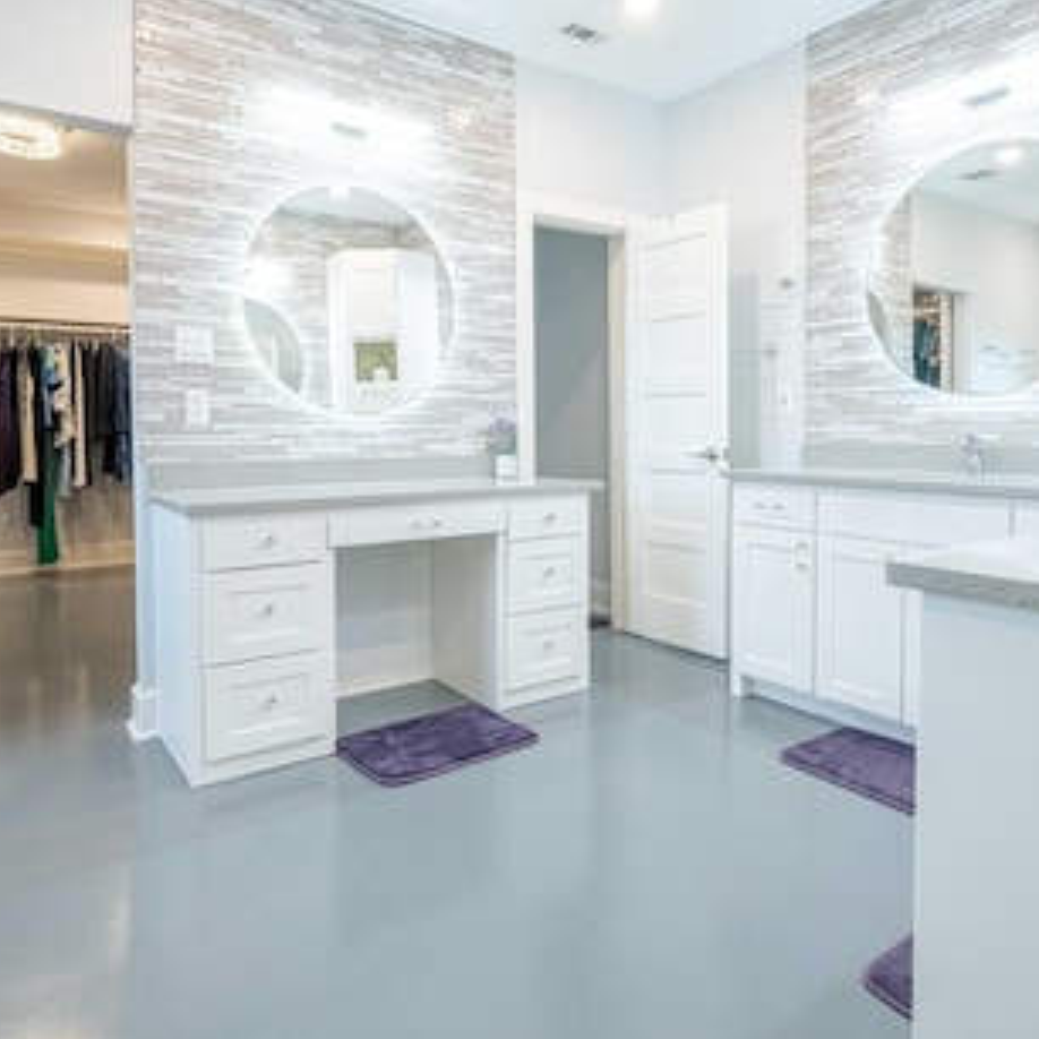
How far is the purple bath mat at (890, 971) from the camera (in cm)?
159.4
